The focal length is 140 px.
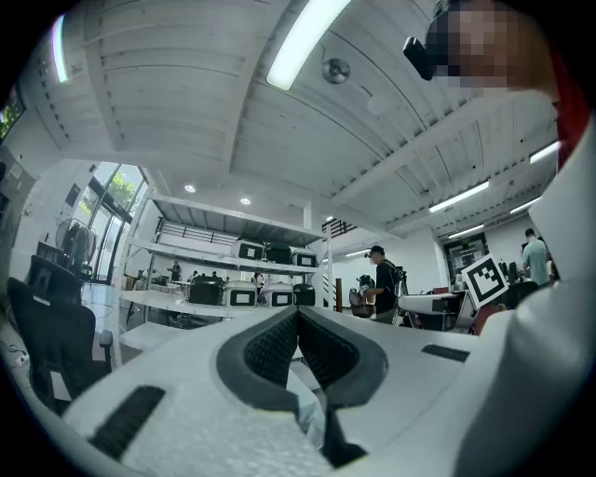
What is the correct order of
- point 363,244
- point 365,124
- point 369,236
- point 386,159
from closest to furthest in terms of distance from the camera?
point 365,124 → point 386,159 → point 369,236 → point 363,244

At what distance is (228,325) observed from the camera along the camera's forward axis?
0.072 m

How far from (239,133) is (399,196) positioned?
2905 mm

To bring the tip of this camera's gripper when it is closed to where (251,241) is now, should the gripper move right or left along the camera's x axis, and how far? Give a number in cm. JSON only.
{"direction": "left", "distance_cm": 46.3}

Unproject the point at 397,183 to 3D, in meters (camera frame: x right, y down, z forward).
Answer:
(1.732, -0.933, 2.041)

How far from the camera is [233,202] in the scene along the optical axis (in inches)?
146.79

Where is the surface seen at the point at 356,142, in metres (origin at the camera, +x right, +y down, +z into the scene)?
(0.733, -1.183, 1.476)

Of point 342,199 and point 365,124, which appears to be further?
point 342,199

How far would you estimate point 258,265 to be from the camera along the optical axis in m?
1.165

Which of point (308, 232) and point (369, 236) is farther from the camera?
point (369, 236)

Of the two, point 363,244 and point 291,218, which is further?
point 363,244

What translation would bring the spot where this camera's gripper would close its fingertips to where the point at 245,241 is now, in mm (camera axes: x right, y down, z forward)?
(-517, -3, 1207)

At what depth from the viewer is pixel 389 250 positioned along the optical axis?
13.885ft

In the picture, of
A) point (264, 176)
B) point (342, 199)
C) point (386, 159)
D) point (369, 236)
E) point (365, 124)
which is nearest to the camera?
point (365, 124)

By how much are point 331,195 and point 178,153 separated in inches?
103.94

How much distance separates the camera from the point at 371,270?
4483 millimetres

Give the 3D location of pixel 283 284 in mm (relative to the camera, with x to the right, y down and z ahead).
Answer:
(-146, 507, 1423)

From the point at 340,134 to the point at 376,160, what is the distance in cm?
69.5

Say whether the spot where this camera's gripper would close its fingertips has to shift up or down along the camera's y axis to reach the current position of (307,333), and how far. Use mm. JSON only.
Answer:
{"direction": "down", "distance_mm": 19}

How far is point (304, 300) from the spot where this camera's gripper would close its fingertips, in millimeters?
1550

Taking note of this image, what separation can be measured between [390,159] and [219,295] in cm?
256.2

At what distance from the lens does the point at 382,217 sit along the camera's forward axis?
320.1 centimetres

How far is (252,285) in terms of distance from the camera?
127.4cm

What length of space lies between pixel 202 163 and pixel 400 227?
14.867 feet

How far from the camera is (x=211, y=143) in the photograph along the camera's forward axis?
148.6 cm

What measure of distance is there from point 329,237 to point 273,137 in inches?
55.60

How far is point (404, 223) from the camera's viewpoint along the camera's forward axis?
9.907ft
